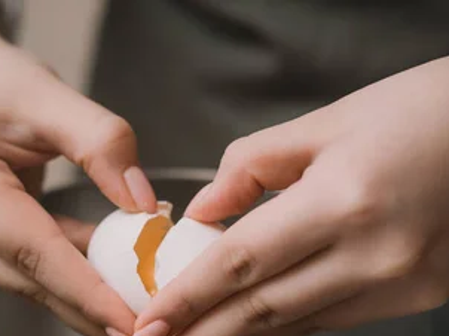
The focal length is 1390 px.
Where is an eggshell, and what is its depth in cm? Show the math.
Position in the image: (122, 253)
Endpoints: (124, 211), (130, 308)
Apparent size = sqrt((130 - 124)^2 + (308 - 211)^2) = 97 px
Physical size: about 4.0 cm
Depth = focal length * physical size / apparent size = 1390 * 4.0 / 97 = 57.3 cm
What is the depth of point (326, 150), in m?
0.53
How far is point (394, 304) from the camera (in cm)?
54.9
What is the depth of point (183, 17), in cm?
78.6
